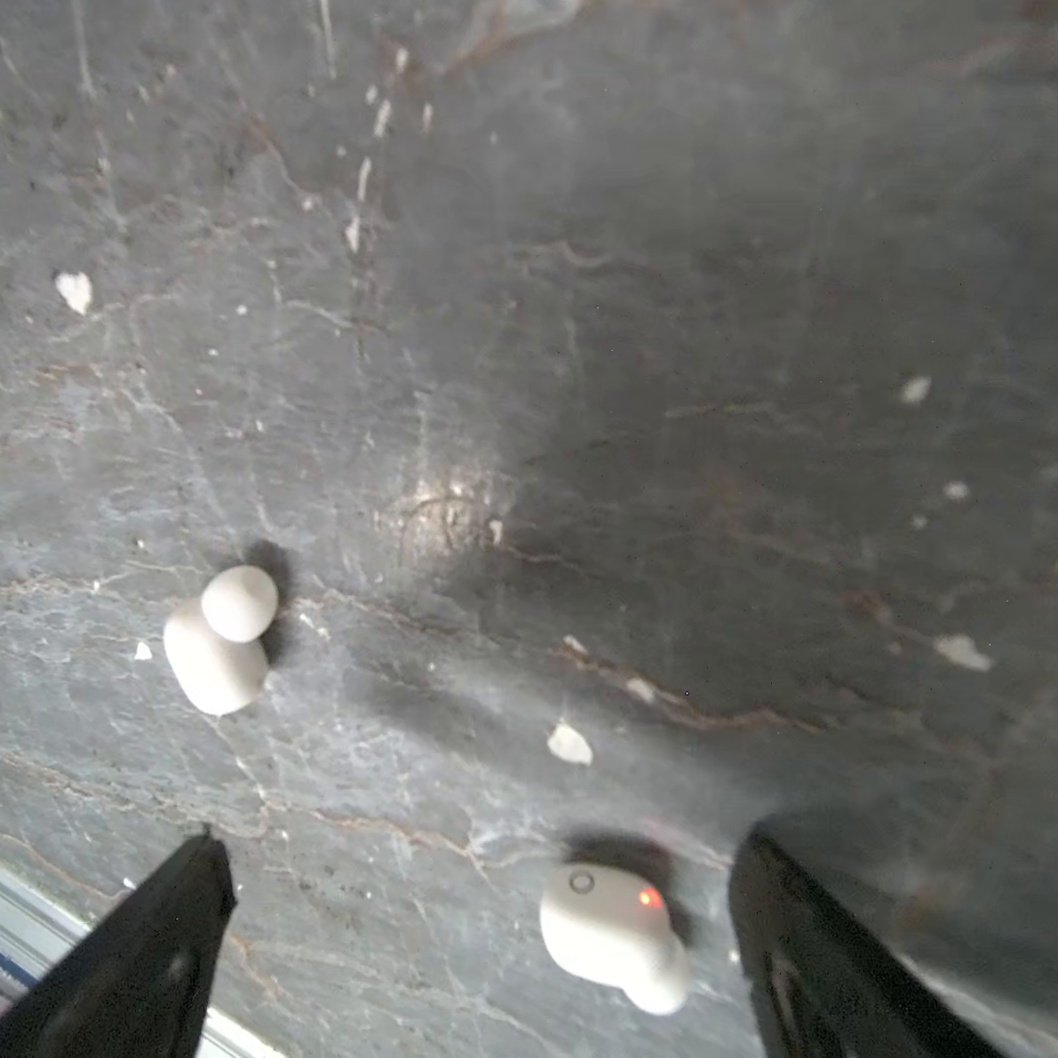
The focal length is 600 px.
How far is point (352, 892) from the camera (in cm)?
13.9
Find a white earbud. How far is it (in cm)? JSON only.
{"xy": [611, 941], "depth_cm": 9.6}
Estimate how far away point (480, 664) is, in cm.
10.1
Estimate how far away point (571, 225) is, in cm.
7.3
